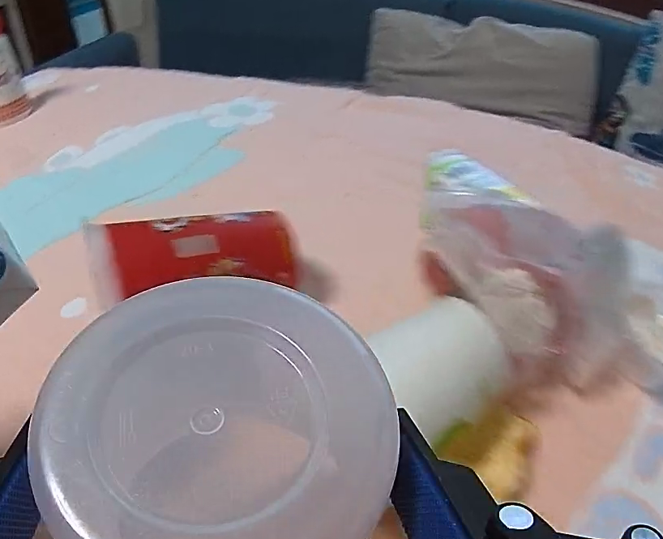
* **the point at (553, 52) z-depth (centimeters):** 98.3
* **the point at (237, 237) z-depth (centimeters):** 26.9
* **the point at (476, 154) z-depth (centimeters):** 47.1
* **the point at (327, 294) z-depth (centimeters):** 32.0
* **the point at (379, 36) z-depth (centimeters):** 120.0
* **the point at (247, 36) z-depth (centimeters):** 142.7
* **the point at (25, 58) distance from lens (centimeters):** 230.9
